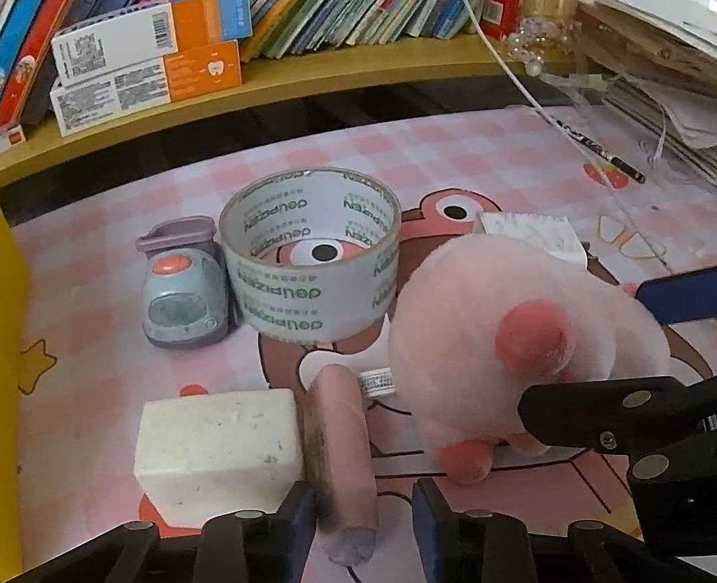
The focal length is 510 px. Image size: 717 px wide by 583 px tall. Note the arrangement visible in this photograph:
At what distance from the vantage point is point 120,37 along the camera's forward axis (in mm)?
299

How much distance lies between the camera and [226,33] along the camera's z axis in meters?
0.334

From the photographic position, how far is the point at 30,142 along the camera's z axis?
329 millimetres

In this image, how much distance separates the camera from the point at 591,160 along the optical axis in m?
0.367

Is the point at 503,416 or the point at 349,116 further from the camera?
the point at 349,116

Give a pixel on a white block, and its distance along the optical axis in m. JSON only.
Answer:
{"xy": [218, 444], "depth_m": 0.145}

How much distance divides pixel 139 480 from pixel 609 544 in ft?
0.432

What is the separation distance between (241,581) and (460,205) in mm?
274

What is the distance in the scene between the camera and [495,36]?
48.0cm

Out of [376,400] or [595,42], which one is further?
[595,42]

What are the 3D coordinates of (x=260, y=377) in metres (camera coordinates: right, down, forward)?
(-0.043, 0.036, 0.214)

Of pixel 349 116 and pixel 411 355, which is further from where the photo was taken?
pixel 349 116

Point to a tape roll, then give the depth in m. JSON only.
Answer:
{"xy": [310, 247], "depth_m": 0.279}

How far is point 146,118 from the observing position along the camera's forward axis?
34.0 cm

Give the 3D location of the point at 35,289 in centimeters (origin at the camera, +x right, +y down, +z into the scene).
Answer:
(-19.6, -0.9, 26.2)

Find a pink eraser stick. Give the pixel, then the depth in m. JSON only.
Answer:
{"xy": [342, 451], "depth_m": 0.157}

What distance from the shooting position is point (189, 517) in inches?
6.06

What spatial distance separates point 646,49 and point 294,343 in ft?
1.230

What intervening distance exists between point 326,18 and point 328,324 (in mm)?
320

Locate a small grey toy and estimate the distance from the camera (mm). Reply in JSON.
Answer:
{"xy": [183, 295], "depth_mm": 205}

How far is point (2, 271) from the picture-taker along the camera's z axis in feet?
0.743
